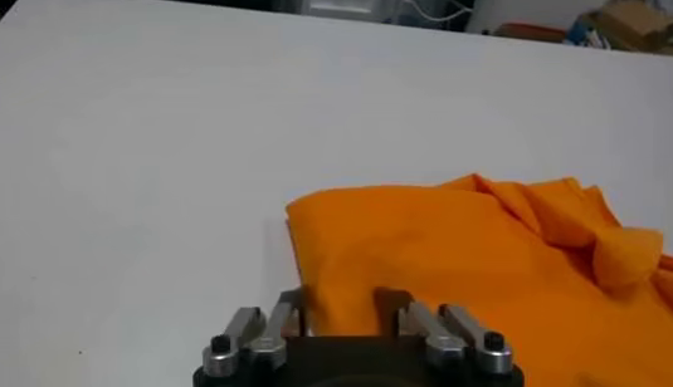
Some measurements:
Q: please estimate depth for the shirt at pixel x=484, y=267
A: Depth: 26.5 centimeters.
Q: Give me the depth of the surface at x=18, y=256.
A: About 22.3 centimeters.
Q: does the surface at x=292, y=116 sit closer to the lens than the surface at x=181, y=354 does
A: No.
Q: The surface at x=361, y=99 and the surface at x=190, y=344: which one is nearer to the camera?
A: The nearer one is the surface at x=190, y=344.
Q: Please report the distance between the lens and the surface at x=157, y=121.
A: Maybe 32.9 centimeters.
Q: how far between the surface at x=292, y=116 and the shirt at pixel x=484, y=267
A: Roughly 20.8 centimeters in a straight line.
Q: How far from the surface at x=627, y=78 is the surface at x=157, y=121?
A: Straight line: 63.3 centimeters.
